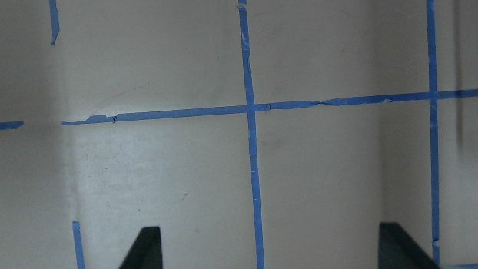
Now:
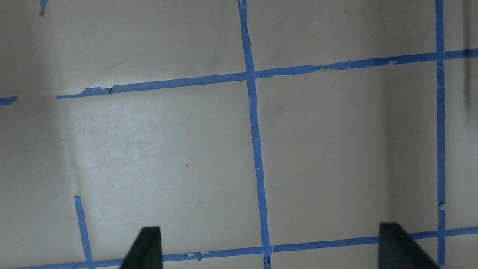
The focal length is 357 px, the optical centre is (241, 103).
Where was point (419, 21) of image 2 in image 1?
[412, 61]
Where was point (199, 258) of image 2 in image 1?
out of view
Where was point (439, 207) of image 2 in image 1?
[434, 243]
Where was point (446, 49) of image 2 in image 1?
[438, 89]
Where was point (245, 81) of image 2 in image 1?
[245, 113]
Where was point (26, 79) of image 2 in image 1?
[33, 105]
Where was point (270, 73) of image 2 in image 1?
[269, 107]
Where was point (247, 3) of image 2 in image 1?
[250, 40]
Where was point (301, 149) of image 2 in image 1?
[298, 182]
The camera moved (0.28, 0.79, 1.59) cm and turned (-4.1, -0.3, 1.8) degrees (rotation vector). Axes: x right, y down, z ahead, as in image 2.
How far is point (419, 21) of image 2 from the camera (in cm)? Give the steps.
Match in image 1: (412, 61)
Lens distortion: small
Corrected for the turn = (412, 61) rotated by (4.1, 0.3, -1.8) degrees = (414, 29)
Shift in y = 29 - 21 = 8 px, too small to triangulate
Estimated depth ≈ 43.4 cm
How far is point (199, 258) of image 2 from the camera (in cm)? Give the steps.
Match in image 1: out of view, so can't triangulate
Estimated depth ≈ 48.9 cm
